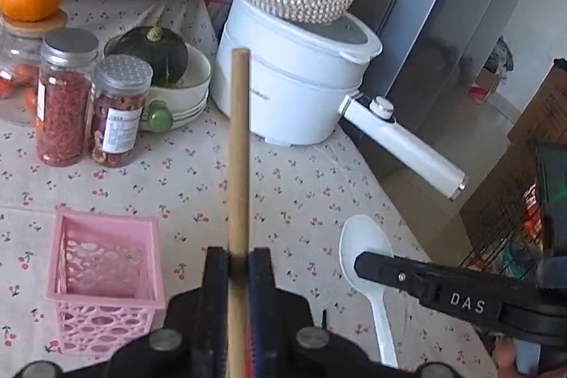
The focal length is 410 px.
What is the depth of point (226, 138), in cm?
57.4
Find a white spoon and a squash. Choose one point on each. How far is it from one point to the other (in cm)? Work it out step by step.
White spoon: at (361, 236), depth ≈ 25.9 cm
Squash: at (157, 47), depth ≈ 49.7 cm
Gap in the image plane ≈ 26.9 cm
Depth gap = 49.7 − 25.9 = 23.8 cm
Straight-line distance = √(gap in the image plane² + depth gap²) = √(26.9² + 23.8²) = 35.9 cm
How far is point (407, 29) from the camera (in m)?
0.64
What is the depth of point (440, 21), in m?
0.67
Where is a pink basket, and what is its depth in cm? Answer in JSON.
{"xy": [106, 278], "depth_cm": 32.4}
